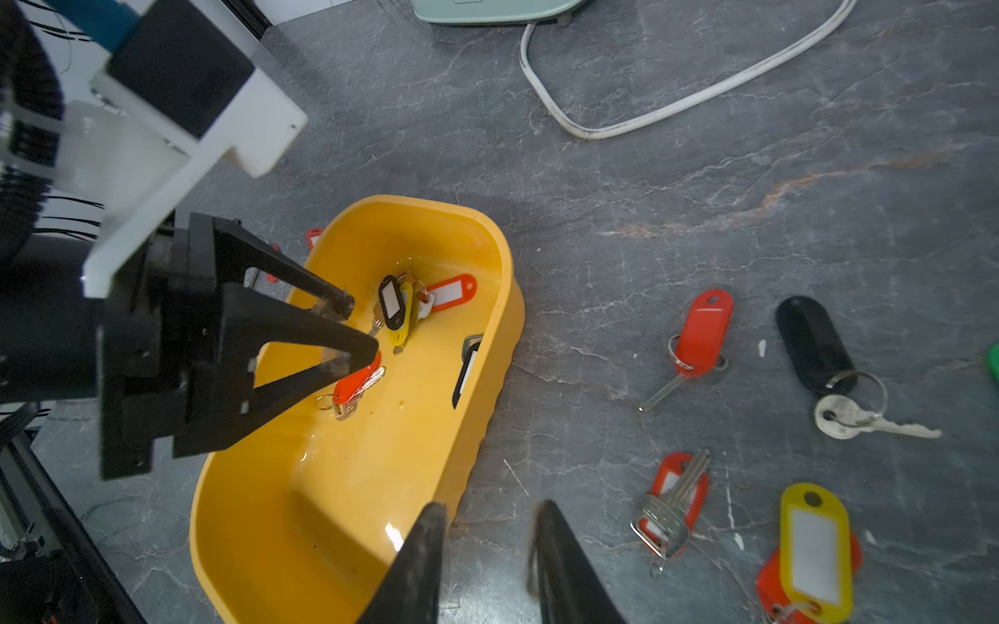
to reach the yellow tag @ (817, 579) do the jaws go right? Answer yes or no. -> Yes.
to reach the black-tagged key @ (820, 358) do the jaws go right? Answer yes or no. -> Yes.
What's the tool-frame vertical offset between the gripper's line and the yellow tag @ (817, 579), in cm? Positive means down. -> +7.0
Is the black-tagged key @ (820, 358) still farther away than 3 cm along the line the tool tip is pointing? Answer yes or no. -> Yes.
